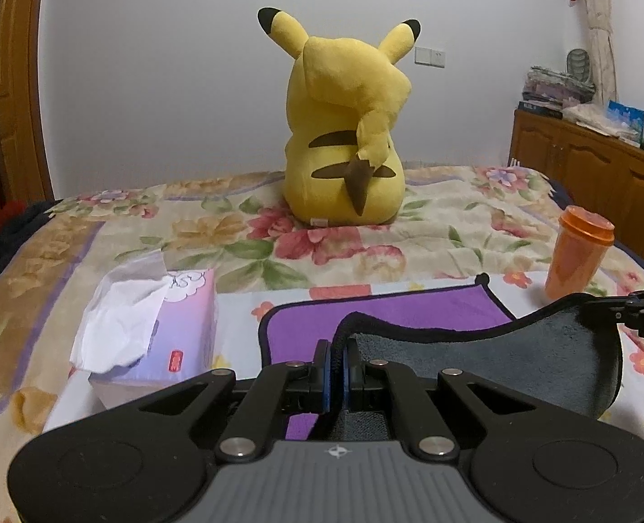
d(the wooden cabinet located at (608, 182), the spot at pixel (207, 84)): 1.818 m
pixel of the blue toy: not visible
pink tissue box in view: Y
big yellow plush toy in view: Y
